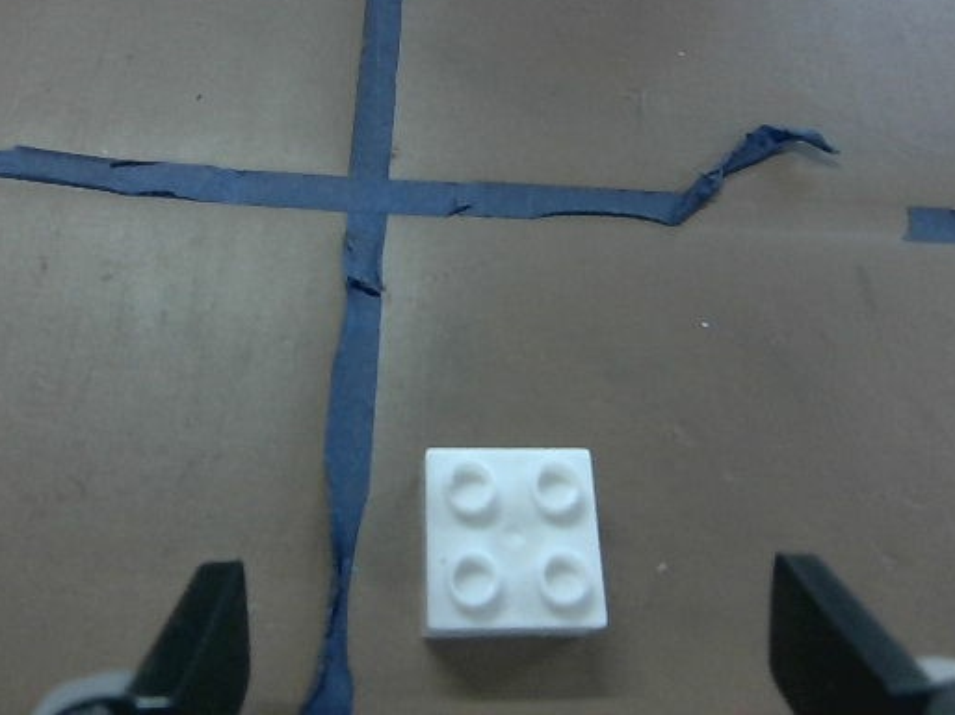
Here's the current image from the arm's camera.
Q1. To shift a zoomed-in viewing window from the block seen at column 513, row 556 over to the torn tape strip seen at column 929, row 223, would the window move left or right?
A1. right

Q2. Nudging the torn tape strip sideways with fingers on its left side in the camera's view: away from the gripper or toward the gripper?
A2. away from the gripper

